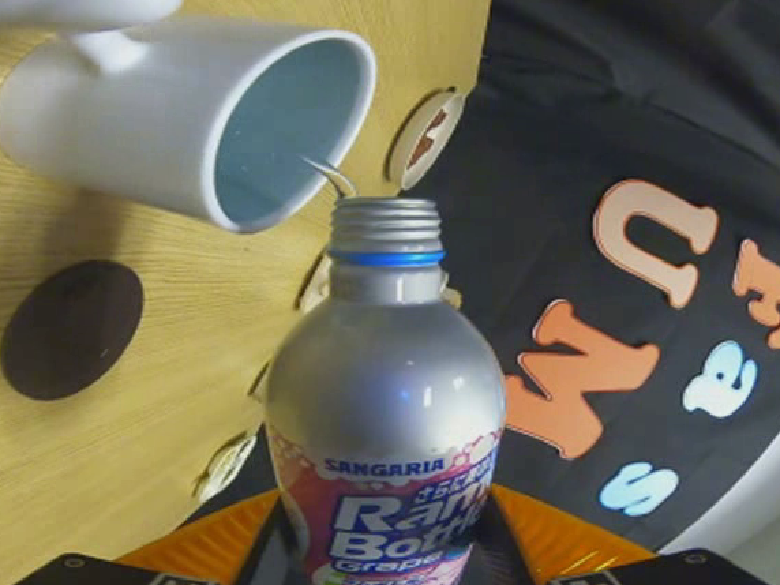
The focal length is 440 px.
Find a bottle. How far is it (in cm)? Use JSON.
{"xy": [382, 386], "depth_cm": 9.6}
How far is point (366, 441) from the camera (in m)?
0.097
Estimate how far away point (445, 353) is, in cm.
10.2
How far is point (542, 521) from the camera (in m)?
0.111
